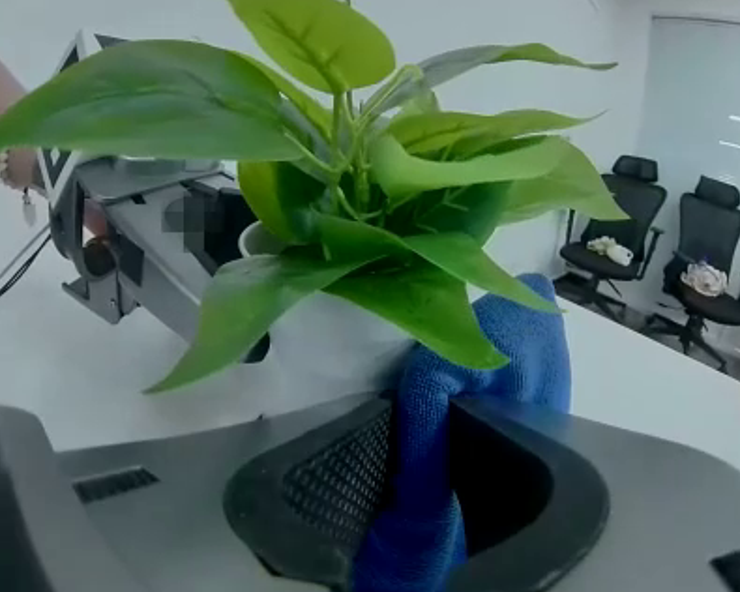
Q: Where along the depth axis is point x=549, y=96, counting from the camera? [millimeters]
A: 1044 mm
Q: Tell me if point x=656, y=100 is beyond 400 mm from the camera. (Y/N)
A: Y
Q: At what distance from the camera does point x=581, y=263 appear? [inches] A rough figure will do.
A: 56 in
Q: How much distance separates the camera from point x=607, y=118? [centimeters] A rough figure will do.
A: 141 cm
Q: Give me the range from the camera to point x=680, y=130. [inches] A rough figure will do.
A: 39 in
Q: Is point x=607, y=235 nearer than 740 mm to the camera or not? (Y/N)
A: N
